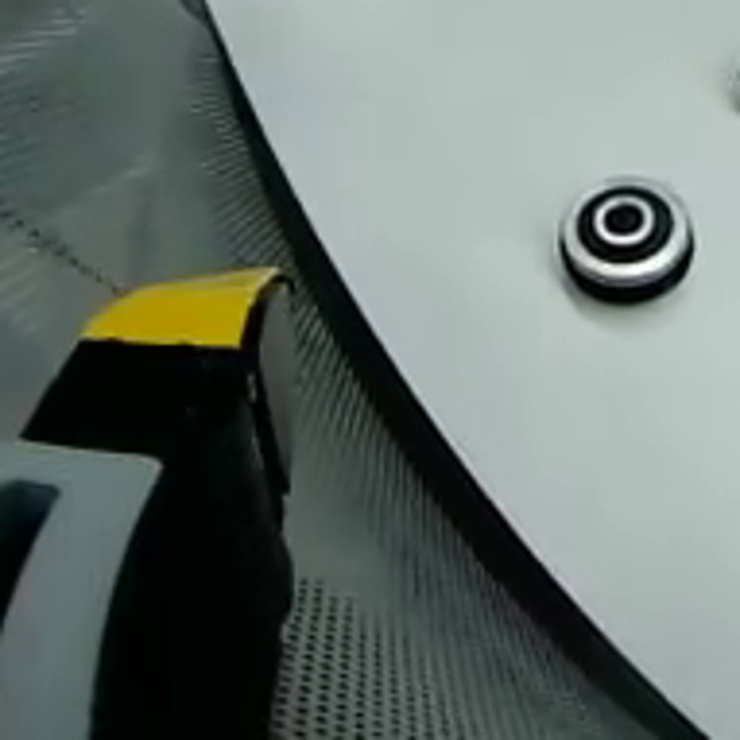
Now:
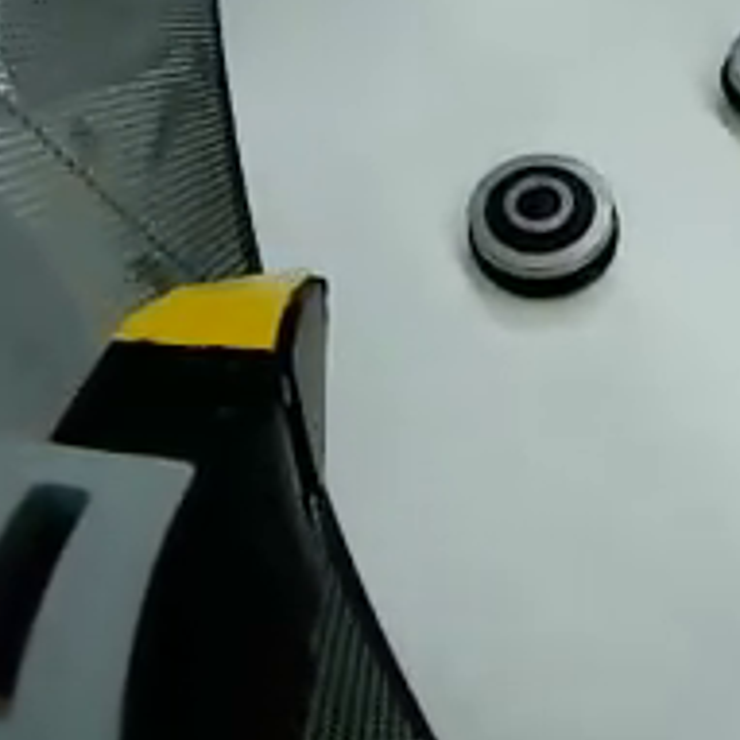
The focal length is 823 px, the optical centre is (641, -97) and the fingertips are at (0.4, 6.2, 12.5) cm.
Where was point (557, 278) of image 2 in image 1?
[645, 285]
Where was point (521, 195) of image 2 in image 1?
[607, 214]
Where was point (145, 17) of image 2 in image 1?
[131, 107]
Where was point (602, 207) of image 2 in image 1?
[678, 218]
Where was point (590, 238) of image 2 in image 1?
[671, 247]
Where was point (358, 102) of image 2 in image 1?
[414, 159]
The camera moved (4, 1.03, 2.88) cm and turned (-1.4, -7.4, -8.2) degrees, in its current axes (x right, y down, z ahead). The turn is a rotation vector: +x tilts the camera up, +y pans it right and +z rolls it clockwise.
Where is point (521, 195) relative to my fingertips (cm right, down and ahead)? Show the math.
Same point in image 1: (607, 214)
Lens distortion: large, but it mostly cancels out here
With the camera's turn undone = (607, 214) rotated by (1.4, 7.4, 8.2) degrees = (671, 191)
Parallax in x = 671 − 521 = 150 px
Pixels from centre = 671 − 641 = 30 px
Depth = (focal length × move right − pixels from centre × move ahead) ÷ parallax = (823 × 4 − 30 × 2.88) ÷ 150 = (3292 − 86.4) ÷ 150 = 3205.6 ÷ 150 = 21.4 cm
Right of the camera ≈ -3.3 cm
Down from the camera ≈ 8.0 cm
From the fingertips = (right, down, depth) − fingertips = (-3.3, 8.0, 21.4) − (0.4, 6.2, 12.5) = (-3.7, 1.8, 8.9) cm
Is that point where the fingertips would close? no
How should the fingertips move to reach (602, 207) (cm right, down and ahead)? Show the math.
Same point in image 1: (678, 218)
Lens distortion: large, but it mostly cancels out here
With the camera's turn undone = (678, 218) rotated by (1.4, 7.4, 8.2) degrees = (740, 208)
Parallax in x = 740 − 602 = 138 px
Pixels from centre = 740 − 641 = 99 px
Depth = (focal length × move right − pixels from centre × move ahead) ÷ parallax = (823 × 4 − 99 × 2.88) ÷ 138 = (3292 − 285.12) ÷ 138 = 3006.88 ÷ 138 = 21.8 cm
Right of the camera ≈ -1.1 cm
Down from the camera ≈ 8.4 cm
From the fingertips = (right, down, depth) − fingertips = (-1.1, 8.4, 21.8) − (0.4, 6.2, 12.5) = (-1.5, 2.2, 9.3) cm
Is that point where the fingertips would close? no
